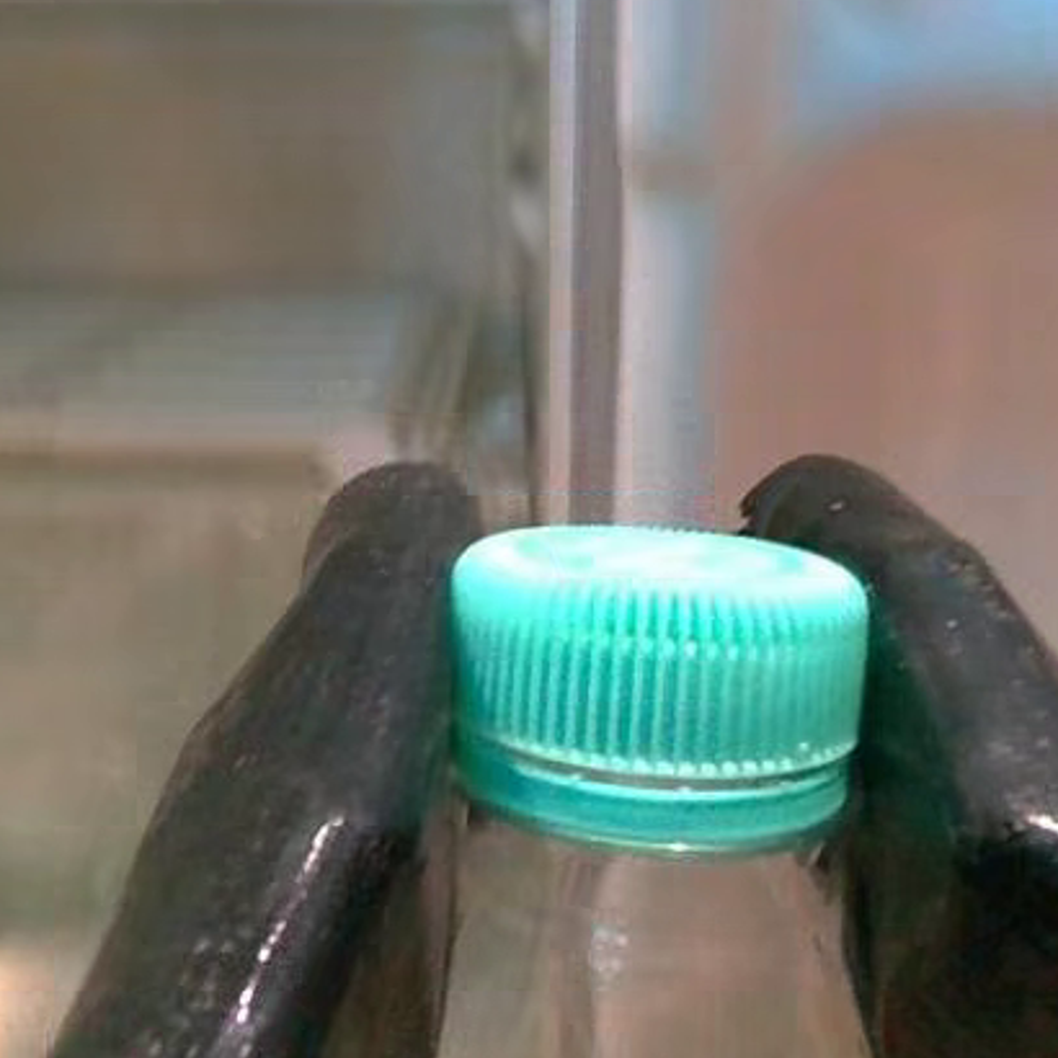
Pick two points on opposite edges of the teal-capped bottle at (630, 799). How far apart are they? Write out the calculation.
Physical size: about 2.5 cm
Edges: (470, 799), (845, 799)
Size in pixels = 845 - 470 = 375 px
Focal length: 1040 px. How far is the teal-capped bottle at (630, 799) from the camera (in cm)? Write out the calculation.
Distance = focal length * physical size / size in pixels = 1040 * 2.5 / 375 = 6.9 cm
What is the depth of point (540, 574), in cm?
7.0
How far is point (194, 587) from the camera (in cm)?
42.2
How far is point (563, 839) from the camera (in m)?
0.07
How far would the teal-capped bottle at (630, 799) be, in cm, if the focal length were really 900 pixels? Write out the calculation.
Distance = focal length * physical size / size in pixels = 900 * 2.5 / 375 = 6.0 cm
